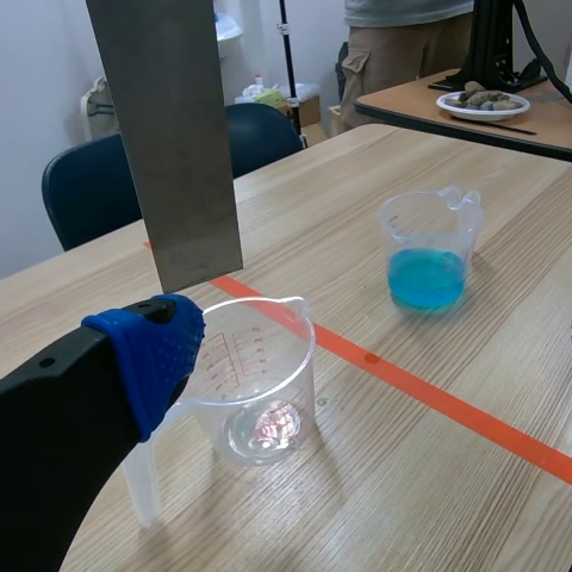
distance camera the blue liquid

Roughly 425 millimetres from the viewpoint.

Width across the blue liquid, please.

Best guess: 71 millimetres.

